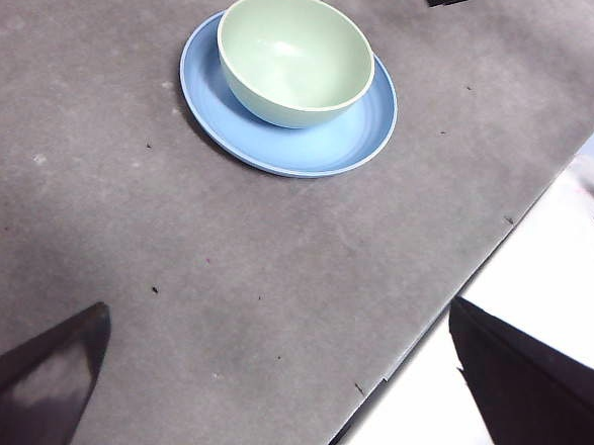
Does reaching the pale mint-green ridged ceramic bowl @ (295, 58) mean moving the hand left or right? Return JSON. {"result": "right"}
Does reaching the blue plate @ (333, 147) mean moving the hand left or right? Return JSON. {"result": "right"}
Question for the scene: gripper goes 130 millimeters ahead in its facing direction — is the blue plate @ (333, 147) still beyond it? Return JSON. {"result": true}
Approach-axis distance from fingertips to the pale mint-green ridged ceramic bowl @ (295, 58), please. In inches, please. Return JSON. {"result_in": 14.6}
